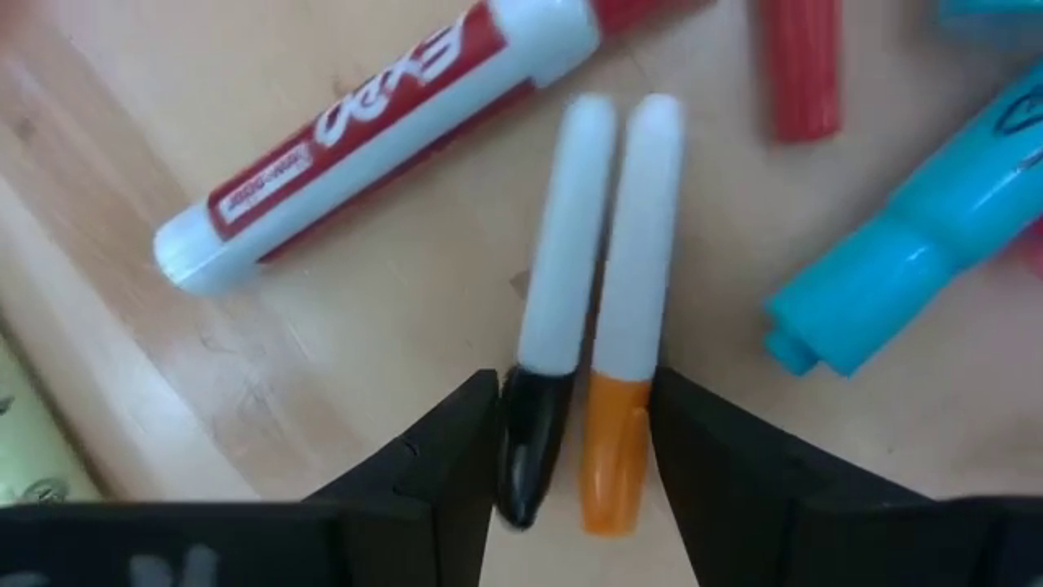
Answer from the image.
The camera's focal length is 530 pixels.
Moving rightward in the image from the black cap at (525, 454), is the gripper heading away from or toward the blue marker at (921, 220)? toward
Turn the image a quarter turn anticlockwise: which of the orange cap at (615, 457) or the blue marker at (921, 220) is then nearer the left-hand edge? the blue marker
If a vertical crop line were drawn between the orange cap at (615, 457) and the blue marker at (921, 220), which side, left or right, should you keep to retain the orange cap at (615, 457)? left
